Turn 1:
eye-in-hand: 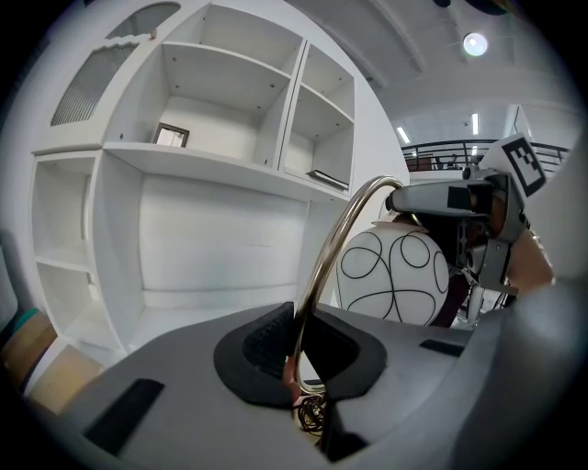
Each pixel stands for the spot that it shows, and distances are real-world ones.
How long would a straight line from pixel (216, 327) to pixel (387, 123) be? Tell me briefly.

I get 1.931 m.

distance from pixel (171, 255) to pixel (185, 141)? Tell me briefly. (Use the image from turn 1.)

Around 0.406 m.

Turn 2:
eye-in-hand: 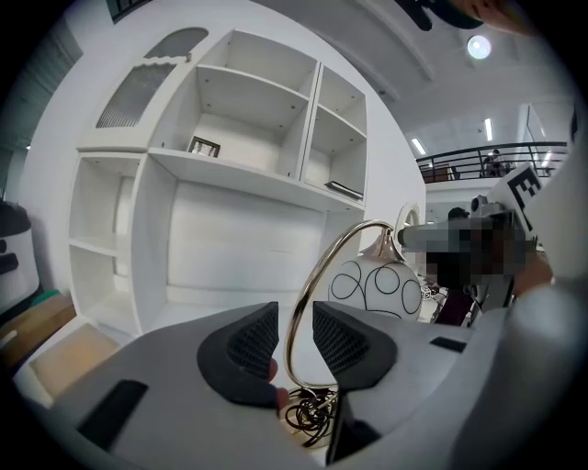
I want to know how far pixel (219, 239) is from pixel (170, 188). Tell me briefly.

I get 0.264 m.

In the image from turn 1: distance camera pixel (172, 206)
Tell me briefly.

That's 0.384 m.

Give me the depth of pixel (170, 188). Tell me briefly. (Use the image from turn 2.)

0.378 m or so.

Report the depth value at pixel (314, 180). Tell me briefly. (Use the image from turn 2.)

I'd say 0.665 m.

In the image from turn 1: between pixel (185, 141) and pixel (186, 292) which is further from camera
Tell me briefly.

That would be pixel (186, 292).

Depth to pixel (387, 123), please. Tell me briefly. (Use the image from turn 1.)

About 1.085 m.

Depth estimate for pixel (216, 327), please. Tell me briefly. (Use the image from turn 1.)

Roughly 0.062 m from the viewpoint.

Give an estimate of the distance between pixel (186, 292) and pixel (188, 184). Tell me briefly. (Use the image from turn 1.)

Estimated: 0.408 m.

